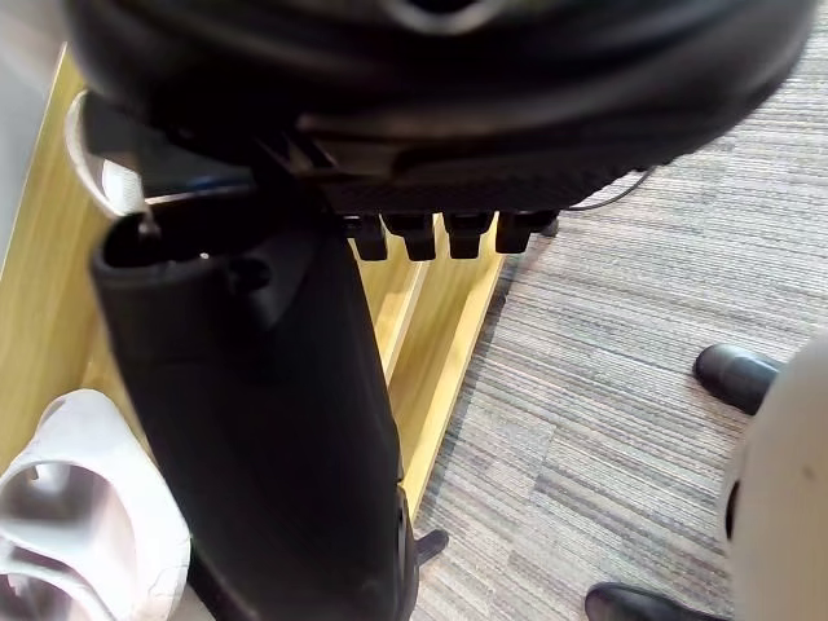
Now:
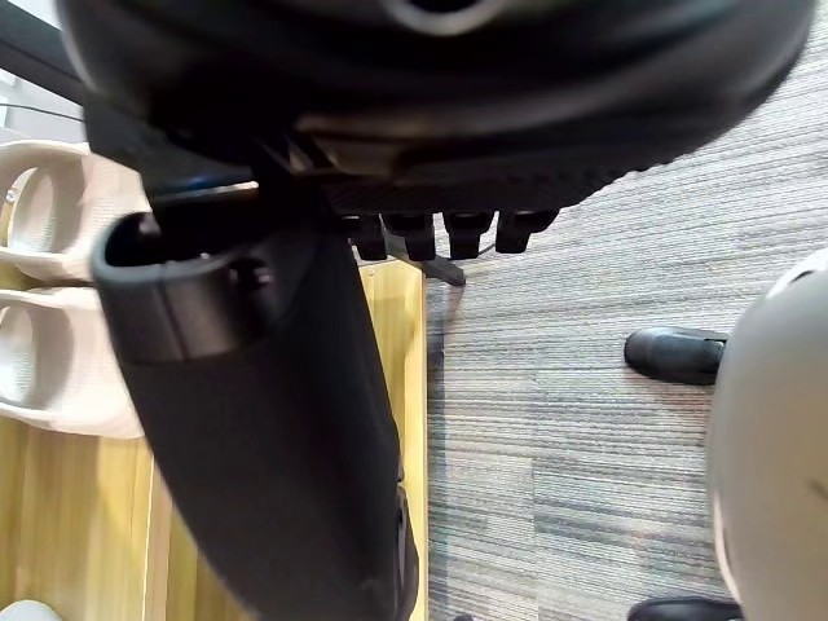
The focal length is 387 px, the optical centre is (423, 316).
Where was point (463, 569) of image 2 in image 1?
[454, 495]
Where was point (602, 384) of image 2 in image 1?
[657, 383]
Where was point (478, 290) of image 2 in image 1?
[565, 247]
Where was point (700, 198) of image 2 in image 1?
out of view
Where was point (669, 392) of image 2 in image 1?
[724, 414]
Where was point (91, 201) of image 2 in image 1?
hidden
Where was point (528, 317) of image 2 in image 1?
[608, 292]
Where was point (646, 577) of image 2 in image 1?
[623, 564]
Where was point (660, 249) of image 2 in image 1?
[784, 268]
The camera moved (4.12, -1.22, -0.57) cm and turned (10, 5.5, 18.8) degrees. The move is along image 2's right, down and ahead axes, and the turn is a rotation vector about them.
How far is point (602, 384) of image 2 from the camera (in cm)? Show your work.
Same point in image 1: (657, 383)
Lens distortion: small
Corrected for the turn = (657, 383) rotated by (-10, -5.5, -18.8) degrees = (634, 376)
Disparity in x = 634 - 602 = 32 px
Pixels from centre = 634 - 423 = 211 px
Depth = (focal length × move right - pixels from centre × move ahead) / disparity = (387 × 4.12 - 211 × (-0.57)) / 32 = (1594.44 - (-120.27)) / 32 = 1714.71 / 32 = 53.6 cm
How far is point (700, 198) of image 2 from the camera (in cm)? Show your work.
Same point in image 1: out of view, so can't triangulate
Estimated depth ≈ 50.9 cm
